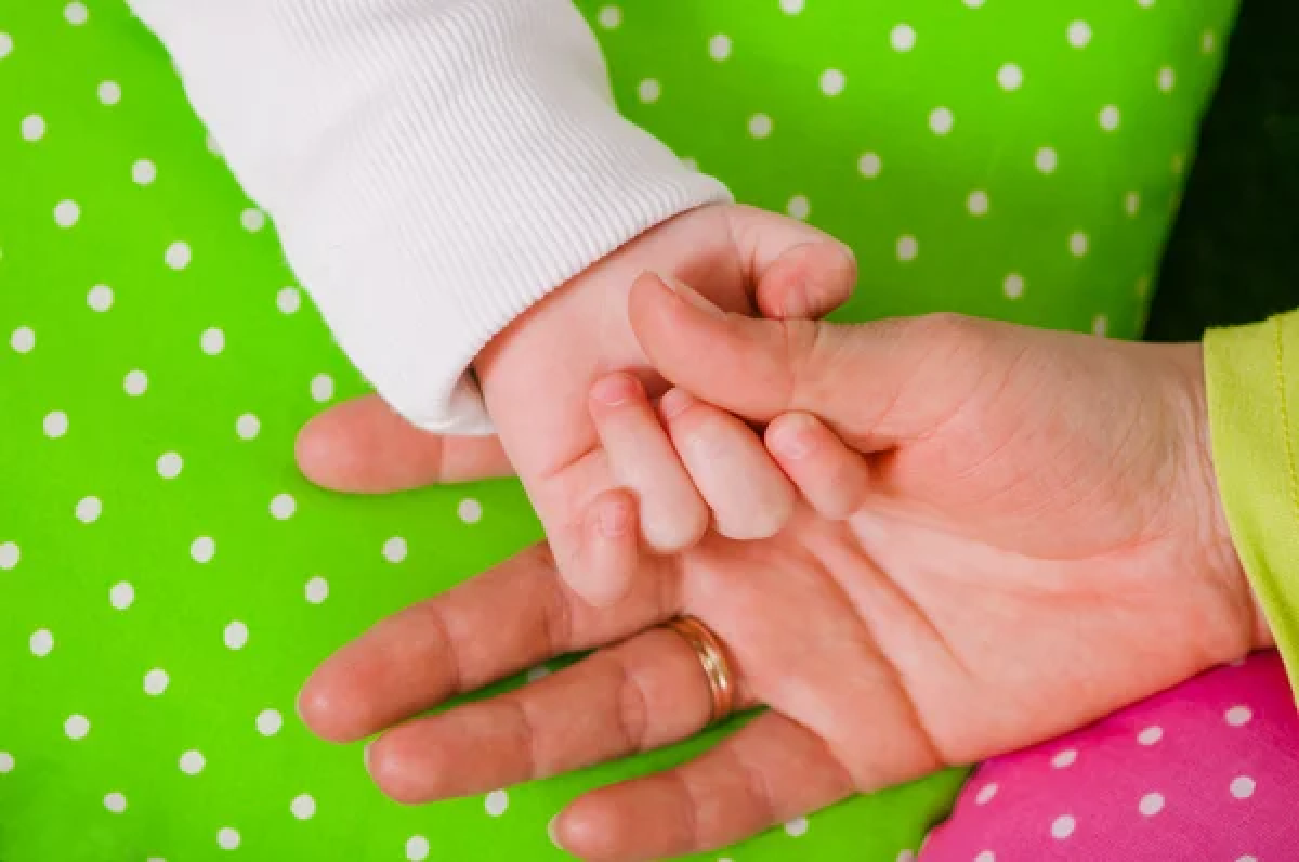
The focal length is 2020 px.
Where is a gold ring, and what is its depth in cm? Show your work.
Pixel: (709, 663)
Edge pixels: (689, 618), (730, 713)
Apparent size = √((730 − 689)² + (713 − 618)²) = 103 px
Real size ≈ 2.0 cm
Depth = focal length × real size ÷ apparent size = 2020 × 2.0 ÷ 103 = 39.2 cm
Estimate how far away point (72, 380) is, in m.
0.397
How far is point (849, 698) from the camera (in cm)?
38.6
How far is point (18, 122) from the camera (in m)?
0.407
